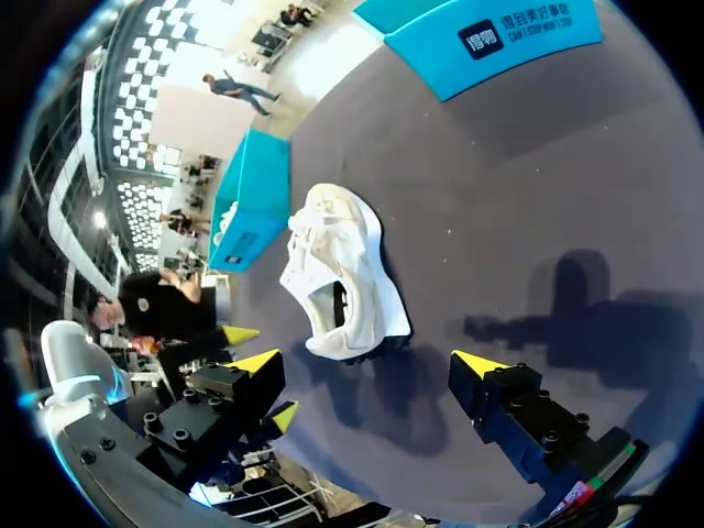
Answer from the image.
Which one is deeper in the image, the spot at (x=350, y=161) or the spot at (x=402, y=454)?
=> The spot at (x=350, y=161)
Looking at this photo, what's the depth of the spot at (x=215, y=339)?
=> 17.9 cm
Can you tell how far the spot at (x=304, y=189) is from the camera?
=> 49.9 cm
